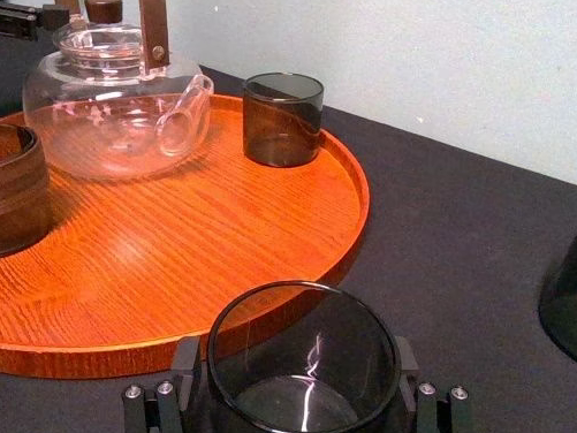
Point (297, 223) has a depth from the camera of 31.2 cm.
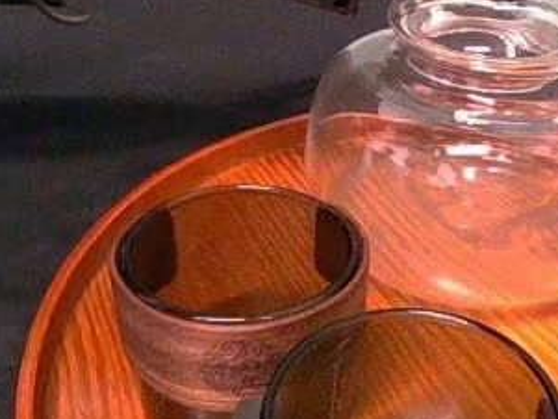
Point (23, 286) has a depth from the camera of 30.0 cm.
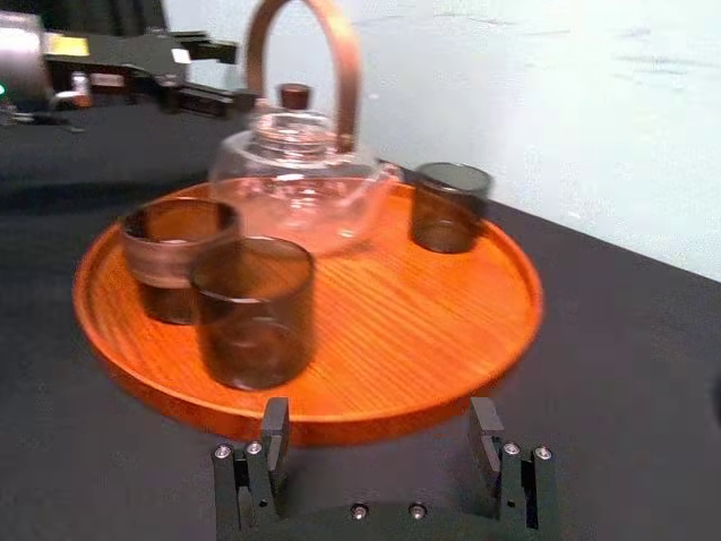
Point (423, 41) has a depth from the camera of 53.3 cm.
